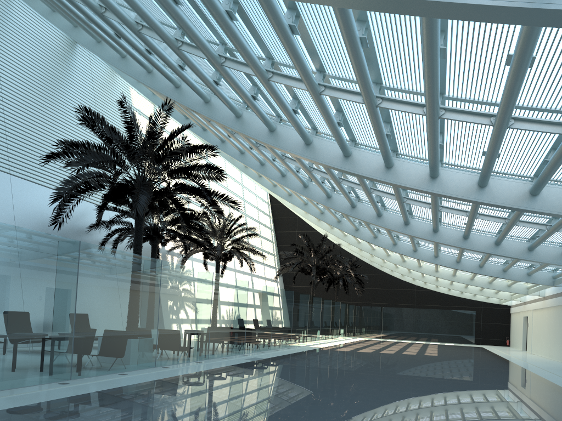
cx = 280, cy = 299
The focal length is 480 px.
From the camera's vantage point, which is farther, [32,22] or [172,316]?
[32,22]

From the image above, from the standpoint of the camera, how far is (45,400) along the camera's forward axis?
23.7 ft

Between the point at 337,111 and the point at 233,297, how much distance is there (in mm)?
8199

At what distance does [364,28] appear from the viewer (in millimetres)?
5821

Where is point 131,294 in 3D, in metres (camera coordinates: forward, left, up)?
(10.70, 3.33, 0.12)

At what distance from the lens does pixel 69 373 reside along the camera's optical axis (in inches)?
354

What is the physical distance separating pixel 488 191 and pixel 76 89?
1786 cm

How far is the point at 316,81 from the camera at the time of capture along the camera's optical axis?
741 centimetres

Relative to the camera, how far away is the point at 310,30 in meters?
6.48

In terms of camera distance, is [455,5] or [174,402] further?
[174,402]

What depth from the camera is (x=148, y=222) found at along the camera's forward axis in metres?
18.7

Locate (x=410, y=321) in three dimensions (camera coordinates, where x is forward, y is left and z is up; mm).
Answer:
(38476, -10437, -1777)

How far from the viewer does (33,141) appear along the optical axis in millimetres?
17263

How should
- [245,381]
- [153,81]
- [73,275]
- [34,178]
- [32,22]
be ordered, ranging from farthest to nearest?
[32,22] → [34,178] → [153,81] → [245,381] → [73,275]

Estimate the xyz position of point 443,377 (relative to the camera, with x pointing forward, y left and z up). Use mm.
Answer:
(13341, -4537, -2177)

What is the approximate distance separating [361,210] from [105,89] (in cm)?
1405

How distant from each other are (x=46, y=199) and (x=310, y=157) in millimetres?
11309

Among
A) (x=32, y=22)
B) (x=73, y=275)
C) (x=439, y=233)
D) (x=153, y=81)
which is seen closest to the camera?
(x=73, y=275)

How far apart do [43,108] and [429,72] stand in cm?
1693

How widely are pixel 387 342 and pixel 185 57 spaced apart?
94.1 ft

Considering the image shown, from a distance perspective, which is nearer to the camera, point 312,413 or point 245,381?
point 312,413

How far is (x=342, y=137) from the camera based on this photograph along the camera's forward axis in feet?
31.1

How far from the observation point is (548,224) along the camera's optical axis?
1194cm
